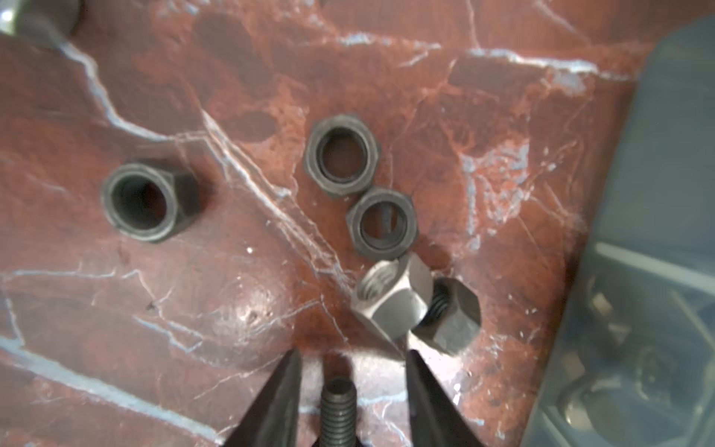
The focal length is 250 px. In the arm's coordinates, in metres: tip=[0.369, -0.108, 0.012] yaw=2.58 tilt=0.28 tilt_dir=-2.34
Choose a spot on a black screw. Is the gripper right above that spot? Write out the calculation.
Black screw: at (339, 399)
Spot straight below the gripper: (353, 358)
Offset right in the image ≈ -0.005 m
Offset up in the image ≈ -0.008 m
Image right, in the arm's axes = (cos(yaw), sin(yaw)) = (cos(2.58), sin(2.58)) = (-0.846, 0.533)
Image up, in the arm's axes = (-sin(yaw), cos(yaw)) = (-0.533, -0.846)
Move = offset right × image right + offset up × image up = -0.005 × (-0.846, 0.533) + (-0.008) × (-0.533, -0.846) = (0.008, 0.004) m
New position = tip + move = (0.369, -0.108) + (0.008, 0.004) = (0.377, -0.104) m
Distance to move = √(0.008² + 0.004²) = 0.009 m
Lined up (within 0.02 m)? 0.009 < 0.02, so yes
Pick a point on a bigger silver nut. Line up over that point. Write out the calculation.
Bigger silver nut: at (393, 292)
Spot straight below the gripper: (353, 358)
Offset right in the image ≈ 0.010 m
Offset up in the image ≈ 0.037 m
Image right, in the arm's axes = (cos(yaw), sin(yaw)) = (cos(2.58), sin(2.58)) = (-0.846, 0.533)
Image up, in the arm's axes = (-sin(yaw), cos(yaw)) = (-0.533, -0.846)
Move = offset right × image right + offset up × image up = 0.010 × (-0.846, 0.533) + 0.037 × (-0.533, -0.846) = (-0.028, -0.026) m
New position = tip + move = (0.369, -0.108) + (-0.028, -0.026) = (0.341, -0.134) m
Distance to move = √((-0.028)² + (-0.026)²) = 0.038 m
Lined up before moving (within 0.02 m)? 0.038 ≥ 0.02, so no
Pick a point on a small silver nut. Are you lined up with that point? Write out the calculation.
Small silver nut: at (448, 329)
Spot straight below the gripper: (353, 358)
Offset right in the image ≈ 0.027 m
Offset up in the image ≈ 0.024 m
Image right, in the arm's axes = (cos(yaw), sin(yaw)) = (cos(2.58), sin(2.58)) = (-0.846, 0.533)
Image up, in the arm's axes = (-sin(yaw), cos(yaw)) = (-0.533, -0.846)
Move = offset right × image right + offset up × image up = 0.027 × (-0.846, 0.533) + 0.024 × (-0.533, -0.846) = (-0.036, -0.006) m
New position = tip + move = (0.369, -0.108) + (-0.036, -0.006) = (0.333, -0.114) m
Distance to move = √((-0.036)² + (-0.006)²) = 0.036 m
Lined up (within 0.02 m)? 0.036 ≥ 0.02, so no
